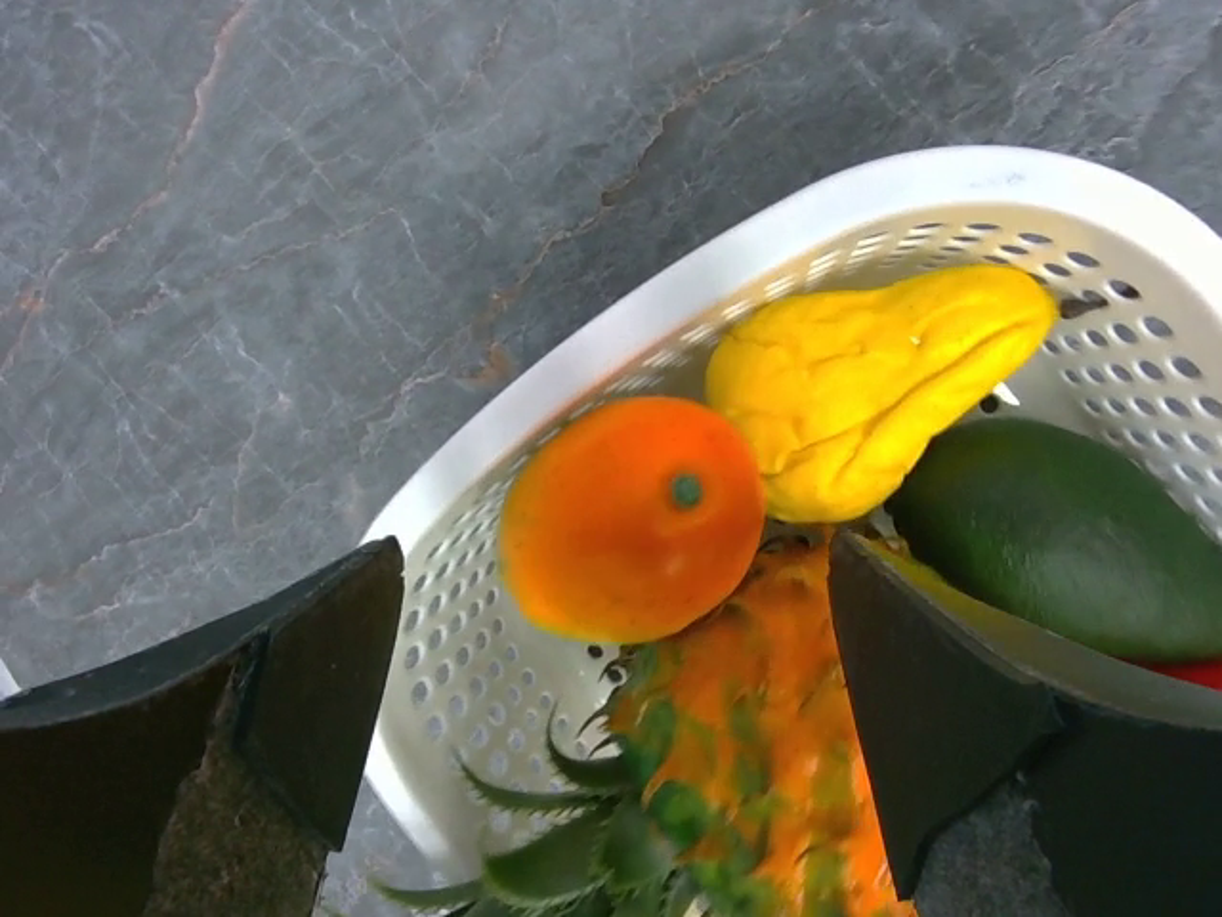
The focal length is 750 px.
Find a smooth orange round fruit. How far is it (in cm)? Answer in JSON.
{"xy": [631, 516], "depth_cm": 15.3}
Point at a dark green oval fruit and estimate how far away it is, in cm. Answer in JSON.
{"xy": [1051, 535], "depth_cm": 19.1}
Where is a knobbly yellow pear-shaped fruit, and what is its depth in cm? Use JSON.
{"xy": [860, 383], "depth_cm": 18.5}
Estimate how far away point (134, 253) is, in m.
0.271
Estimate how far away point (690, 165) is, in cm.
23.7
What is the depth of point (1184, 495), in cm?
20.4
